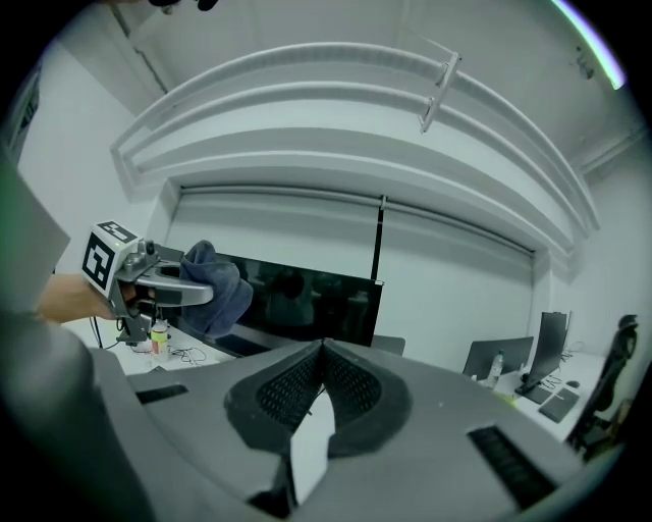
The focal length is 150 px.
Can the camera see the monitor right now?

yes

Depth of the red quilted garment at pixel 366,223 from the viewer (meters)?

red quilted garment not found

